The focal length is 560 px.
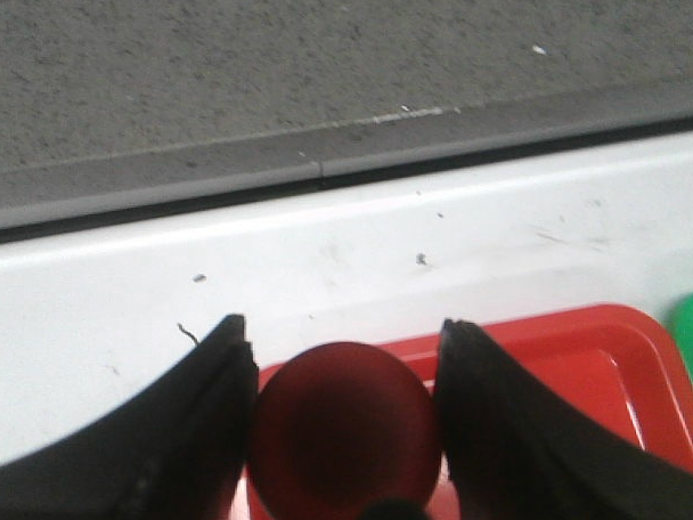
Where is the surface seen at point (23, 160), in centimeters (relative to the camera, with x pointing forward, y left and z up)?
(28.7, 16.5, 5.1)

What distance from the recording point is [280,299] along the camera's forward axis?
36.1 cm

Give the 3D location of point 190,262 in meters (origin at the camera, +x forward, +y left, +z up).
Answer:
(0.370, 0.102, -0.002)

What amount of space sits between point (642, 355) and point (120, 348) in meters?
0.312

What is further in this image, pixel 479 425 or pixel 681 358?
pixel 681 358

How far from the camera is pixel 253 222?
380 millimetres

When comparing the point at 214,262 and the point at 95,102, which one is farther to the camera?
the point at 214,262

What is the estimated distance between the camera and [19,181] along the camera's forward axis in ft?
0.972

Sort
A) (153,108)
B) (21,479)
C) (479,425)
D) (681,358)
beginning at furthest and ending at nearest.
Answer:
(681,358), (153,108), (479,425), (21,479)

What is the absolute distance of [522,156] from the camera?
39.8cm

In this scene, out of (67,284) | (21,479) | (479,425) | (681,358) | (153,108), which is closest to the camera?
(21,479)

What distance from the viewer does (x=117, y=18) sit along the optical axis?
317mm

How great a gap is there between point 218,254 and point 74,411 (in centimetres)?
12.4

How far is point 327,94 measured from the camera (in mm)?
302

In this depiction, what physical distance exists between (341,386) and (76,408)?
285 mm

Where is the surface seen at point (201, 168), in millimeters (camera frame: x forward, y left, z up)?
(313, 82, 52)

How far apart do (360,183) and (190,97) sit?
135 mm

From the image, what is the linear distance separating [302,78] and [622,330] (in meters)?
0.233

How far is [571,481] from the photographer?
69mm

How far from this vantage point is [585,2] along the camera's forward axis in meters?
0.325

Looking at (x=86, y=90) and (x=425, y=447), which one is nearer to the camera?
(x=425, y=447)

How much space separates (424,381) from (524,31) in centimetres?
21.2

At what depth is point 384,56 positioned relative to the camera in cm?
31.1
